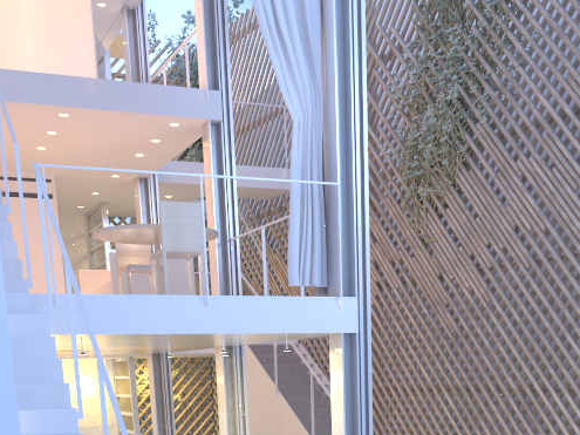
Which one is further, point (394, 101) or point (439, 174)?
point (394, 101)

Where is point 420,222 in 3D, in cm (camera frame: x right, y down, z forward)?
(92, 3, 739)

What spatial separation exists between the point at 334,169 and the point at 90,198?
15.8 ft

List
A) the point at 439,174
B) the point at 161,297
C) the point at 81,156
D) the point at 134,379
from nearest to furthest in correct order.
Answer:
the point at 161,297 < the point at 439,174 < the point at 81,156 < the point at 134,379

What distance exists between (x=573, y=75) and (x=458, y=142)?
102 centimetres

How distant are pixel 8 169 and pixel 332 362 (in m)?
4.02

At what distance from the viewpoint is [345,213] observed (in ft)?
16.3

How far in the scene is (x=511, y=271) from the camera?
6.46 metres

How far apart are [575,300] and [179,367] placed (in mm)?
5392

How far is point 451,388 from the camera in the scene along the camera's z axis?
689 cm

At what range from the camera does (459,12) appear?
23.6 feet

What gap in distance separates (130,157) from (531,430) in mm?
3506

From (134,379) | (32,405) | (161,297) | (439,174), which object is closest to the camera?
(32,405)

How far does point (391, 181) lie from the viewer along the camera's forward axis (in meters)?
7.73

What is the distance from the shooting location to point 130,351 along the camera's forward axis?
728 centimetres

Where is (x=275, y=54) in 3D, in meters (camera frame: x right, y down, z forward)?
(-0.05, -0.66, 5.01)

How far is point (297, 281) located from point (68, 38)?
3.62 metres

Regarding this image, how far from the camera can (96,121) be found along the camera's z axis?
6716mm

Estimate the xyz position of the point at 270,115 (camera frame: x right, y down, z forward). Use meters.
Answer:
(-0.16, -0.81, 9.64)

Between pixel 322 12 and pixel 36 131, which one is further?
pixel 36 131

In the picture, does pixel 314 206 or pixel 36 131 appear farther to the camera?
pixel 36 131

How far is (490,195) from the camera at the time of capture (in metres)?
6.75

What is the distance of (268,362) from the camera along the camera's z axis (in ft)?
27.9
